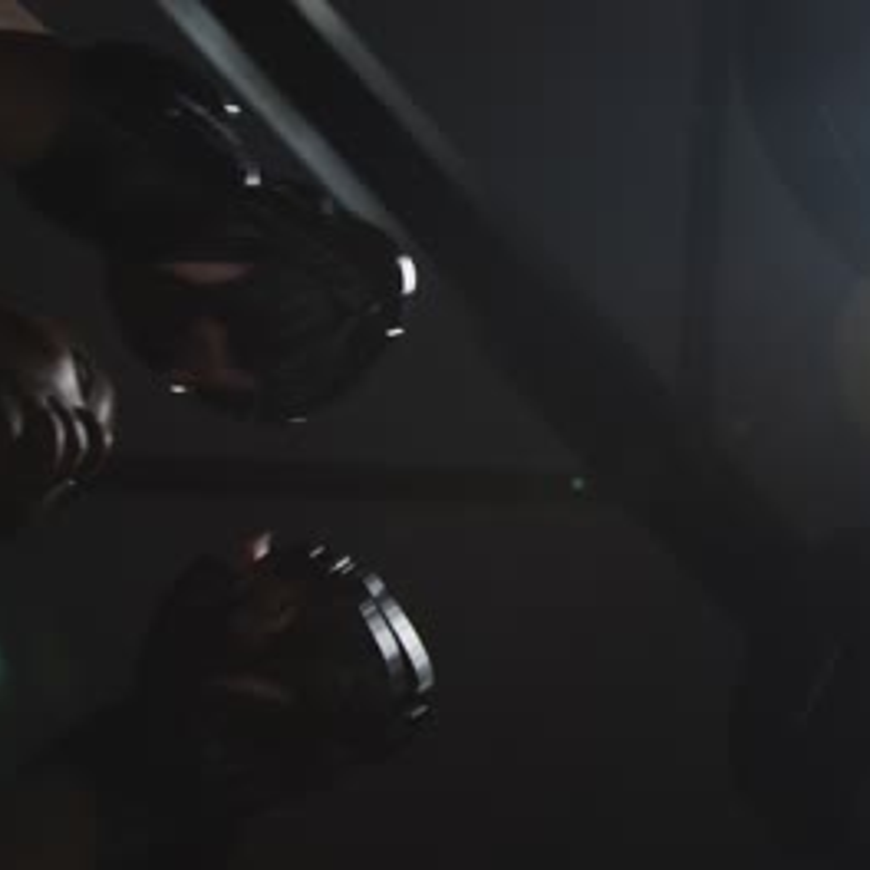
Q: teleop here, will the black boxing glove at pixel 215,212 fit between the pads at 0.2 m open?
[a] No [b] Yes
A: [b] Yes
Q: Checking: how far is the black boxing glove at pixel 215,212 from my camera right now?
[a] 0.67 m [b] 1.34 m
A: [b] 1.34 m
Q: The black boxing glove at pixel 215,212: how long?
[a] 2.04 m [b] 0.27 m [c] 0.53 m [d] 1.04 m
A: [b] 0.27 m
